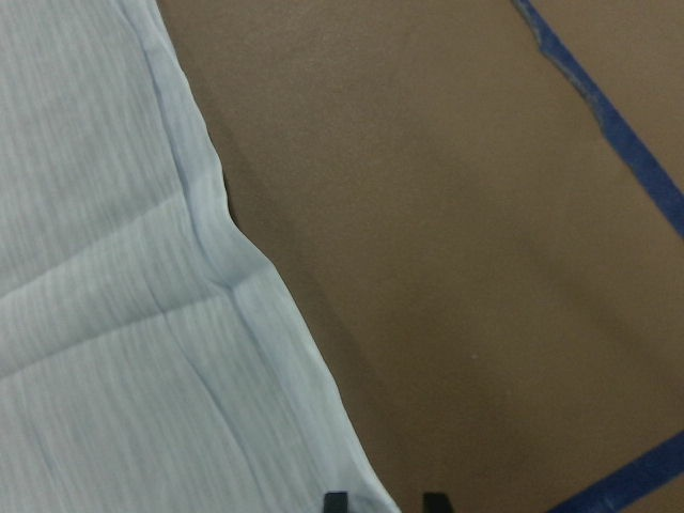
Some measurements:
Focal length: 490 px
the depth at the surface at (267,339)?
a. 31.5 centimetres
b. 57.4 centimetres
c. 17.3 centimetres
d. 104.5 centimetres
c
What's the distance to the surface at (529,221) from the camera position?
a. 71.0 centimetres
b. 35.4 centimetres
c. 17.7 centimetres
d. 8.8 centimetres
c
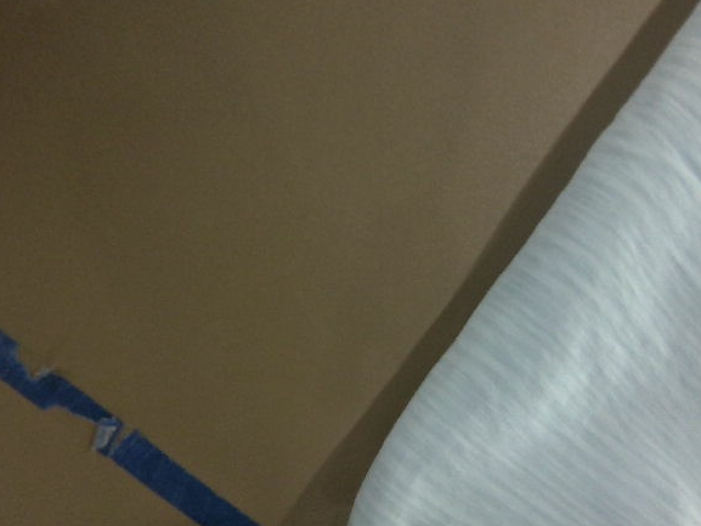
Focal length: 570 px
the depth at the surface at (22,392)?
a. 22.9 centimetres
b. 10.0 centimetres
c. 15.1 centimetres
c
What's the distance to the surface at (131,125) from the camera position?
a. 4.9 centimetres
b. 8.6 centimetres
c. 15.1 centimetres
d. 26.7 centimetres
c
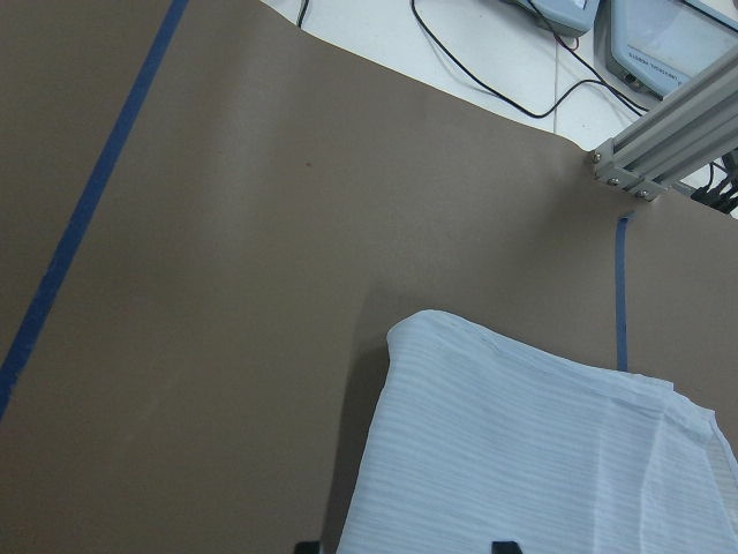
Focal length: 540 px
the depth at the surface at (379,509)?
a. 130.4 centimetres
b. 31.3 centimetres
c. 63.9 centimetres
b
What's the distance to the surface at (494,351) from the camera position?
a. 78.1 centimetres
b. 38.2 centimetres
b
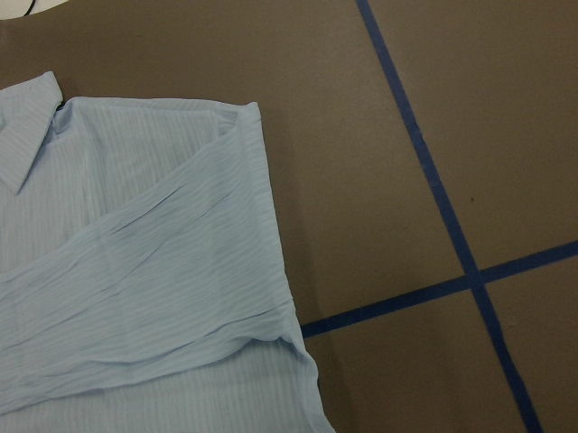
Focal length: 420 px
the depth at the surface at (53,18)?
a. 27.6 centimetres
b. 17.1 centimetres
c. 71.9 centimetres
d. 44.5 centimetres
d
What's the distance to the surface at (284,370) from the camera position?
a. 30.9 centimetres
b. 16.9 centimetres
a
